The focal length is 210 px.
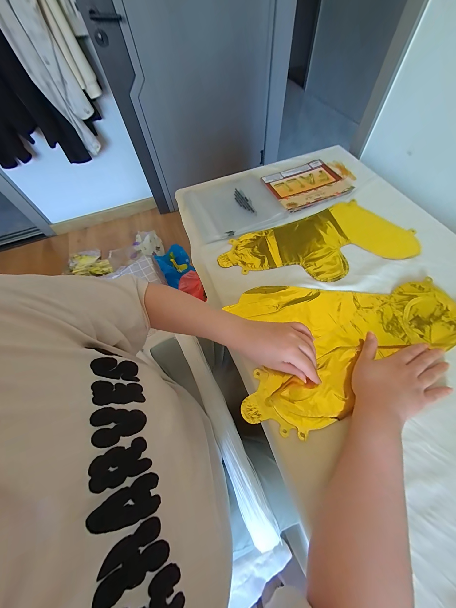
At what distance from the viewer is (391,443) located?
274 millimetres

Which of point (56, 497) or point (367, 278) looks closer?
point (56, 497)

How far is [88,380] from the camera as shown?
21.8 cm

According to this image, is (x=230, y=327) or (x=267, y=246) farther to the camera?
(x=267, y=246)

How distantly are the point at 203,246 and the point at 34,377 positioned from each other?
411 mm

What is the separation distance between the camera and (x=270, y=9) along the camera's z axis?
117.1cm

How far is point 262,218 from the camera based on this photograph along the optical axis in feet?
1.809

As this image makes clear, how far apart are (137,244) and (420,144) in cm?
150.7

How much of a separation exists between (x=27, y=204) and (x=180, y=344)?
1.777 meters

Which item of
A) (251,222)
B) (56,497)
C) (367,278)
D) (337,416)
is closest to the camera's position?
(56,497)

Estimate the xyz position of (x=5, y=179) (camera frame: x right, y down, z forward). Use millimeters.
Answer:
(-1391, -777, 1346)

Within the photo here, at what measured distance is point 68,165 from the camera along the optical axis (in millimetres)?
1313

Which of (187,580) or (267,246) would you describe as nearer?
(187,580)

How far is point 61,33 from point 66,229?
1165mm

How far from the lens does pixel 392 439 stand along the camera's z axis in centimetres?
27.7

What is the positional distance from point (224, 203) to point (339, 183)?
0.323 m

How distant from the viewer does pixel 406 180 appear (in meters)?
1.058

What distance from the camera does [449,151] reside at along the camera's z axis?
0.913 metres

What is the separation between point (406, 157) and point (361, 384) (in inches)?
48.70

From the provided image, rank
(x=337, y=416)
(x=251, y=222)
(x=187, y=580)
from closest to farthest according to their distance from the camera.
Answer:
1. (x=187, y=580)
2. (x=337, y=416)
3. (x=251, y=222)

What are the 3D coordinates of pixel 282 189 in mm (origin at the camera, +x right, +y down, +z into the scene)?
(152, -321, 602)

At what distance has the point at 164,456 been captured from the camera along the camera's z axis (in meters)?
0.245

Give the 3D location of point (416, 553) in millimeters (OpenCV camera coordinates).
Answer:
(225, 298, 257)
